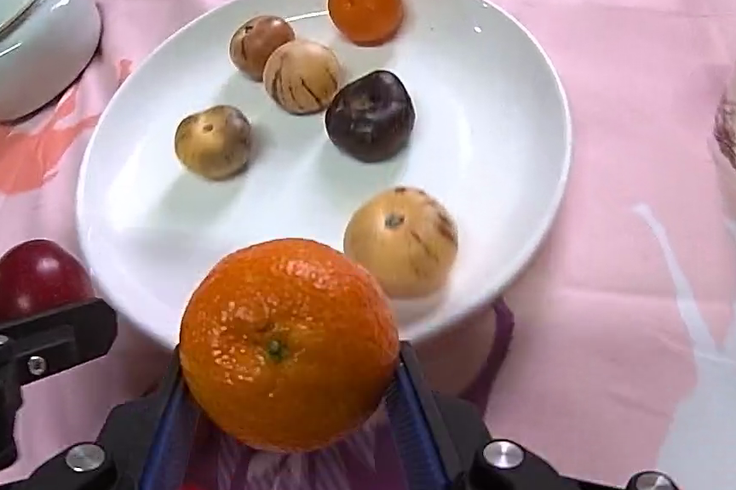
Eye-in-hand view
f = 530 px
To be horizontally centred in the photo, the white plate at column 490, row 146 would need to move left.
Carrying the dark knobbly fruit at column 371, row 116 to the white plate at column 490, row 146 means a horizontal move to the right in the frame.
